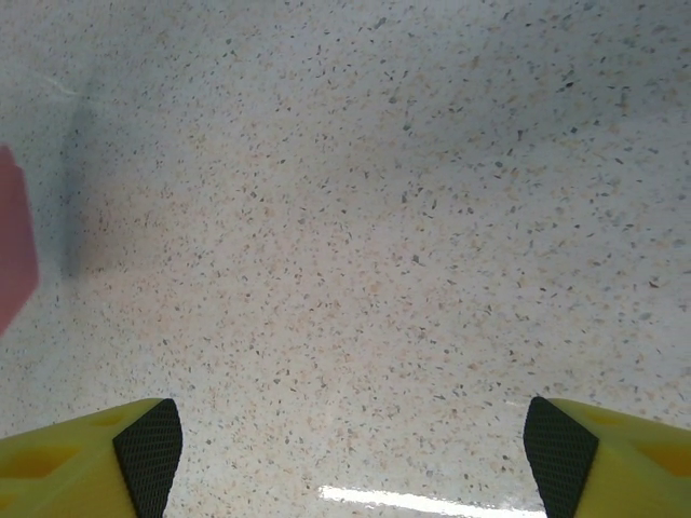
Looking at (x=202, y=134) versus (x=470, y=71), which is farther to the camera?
(x=202, y=134)

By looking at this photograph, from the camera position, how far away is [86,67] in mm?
347

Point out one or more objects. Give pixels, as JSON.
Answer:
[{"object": "paper", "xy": [13, 243]}]

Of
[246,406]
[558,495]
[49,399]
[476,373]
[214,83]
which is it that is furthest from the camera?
[49,399]

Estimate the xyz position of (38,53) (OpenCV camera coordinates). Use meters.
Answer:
(-0.281, -0.192, 0.382)

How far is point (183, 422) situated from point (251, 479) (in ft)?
0.21

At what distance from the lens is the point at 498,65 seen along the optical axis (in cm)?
19.7

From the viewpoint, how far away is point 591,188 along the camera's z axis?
17.8 centimetres

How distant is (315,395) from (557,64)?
0.20 metres

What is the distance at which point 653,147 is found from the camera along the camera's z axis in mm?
168

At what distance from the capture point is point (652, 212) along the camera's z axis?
0.551ft

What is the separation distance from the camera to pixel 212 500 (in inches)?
10.62

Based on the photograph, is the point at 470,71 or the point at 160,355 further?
the point at 160,355

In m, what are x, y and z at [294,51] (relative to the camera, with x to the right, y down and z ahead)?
(-0.032, -0.127, 0.251)

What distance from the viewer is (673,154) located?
0.17 m

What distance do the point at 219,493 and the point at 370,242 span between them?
18.9 cm

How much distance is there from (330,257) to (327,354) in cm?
5.4

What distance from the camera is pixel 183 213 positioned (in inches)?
11.40
